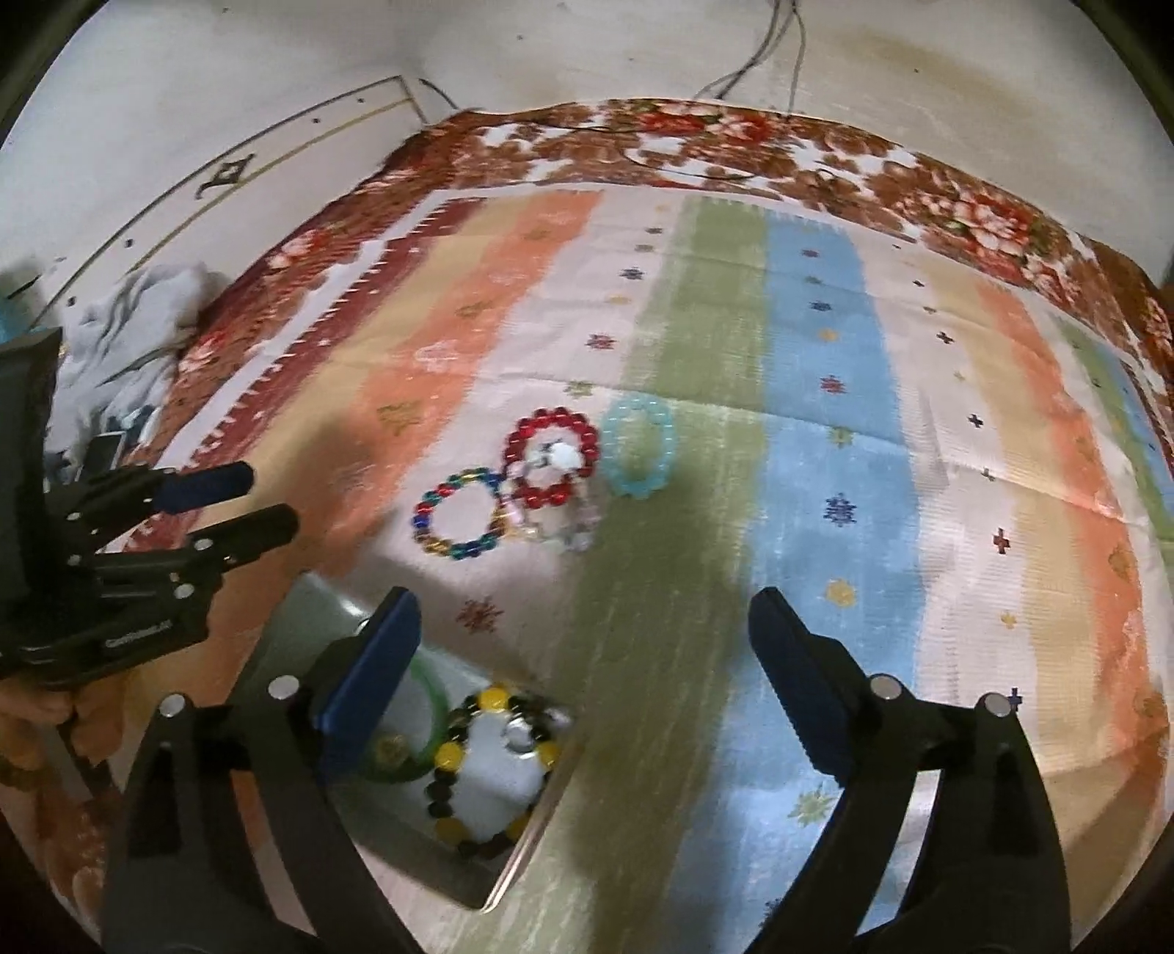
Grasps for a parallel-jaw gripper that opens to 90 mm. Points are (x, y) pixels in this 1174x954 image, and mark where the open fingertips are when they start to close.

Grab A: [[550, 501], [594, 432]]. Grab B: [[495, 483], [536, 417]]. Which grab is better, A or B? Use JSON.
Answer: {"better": "A", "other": "misses"}

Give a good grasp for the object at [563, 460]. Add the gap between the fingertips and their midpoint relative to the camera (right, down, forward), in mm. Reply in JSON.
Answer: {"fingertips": [[557, 485], [572, 440]], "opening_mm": 36, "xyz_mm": [-14, -8, 283]}

